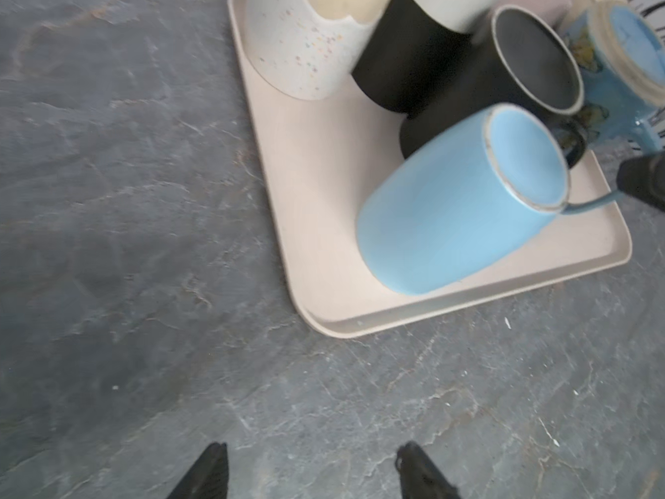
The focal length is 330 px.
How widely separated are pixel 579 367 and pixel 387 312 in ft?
0.643

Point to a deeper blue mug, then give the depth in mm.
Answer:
(613,67), 233 mm

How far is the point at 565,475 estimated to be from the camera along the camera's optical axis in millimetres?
254

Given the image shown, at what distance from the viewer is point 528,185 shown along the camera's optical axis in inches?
6.46

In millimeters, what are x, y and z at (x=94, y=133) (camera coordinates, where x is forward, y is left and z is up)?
(194, 142, 64)

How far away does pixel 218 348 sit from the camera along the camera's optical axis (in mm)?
183

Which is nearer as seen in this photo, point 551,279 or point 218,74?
point 218,74

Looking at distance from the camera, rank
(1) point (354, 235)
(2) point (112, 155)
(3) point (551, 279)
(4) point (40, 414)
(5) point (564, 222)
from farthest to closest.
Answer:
(5) point (564, 222), (3) point (551, 279), (1) point (354, 235), (2) point (112, 155), (4) point (40, 414)

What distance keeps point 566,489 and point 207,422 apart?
0.266 metres

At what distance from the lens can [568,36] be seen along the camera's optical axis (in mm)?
255

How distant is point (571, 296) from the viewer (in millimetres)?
323

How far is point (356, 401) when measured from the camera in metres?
0.206

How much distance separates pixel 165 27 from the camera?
237 millimetres

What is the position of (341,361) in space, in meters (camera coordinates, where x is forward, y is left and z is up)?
(0.210, -0.005, -0.068)

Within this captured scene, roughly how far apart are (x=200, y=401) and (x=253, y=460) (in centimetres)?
4.1

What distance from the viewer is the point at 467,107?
0.232 metres

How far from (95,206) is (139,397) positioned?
3.97 inches

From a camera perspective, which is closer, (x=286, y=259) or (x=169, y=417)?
(x=169, y=417)
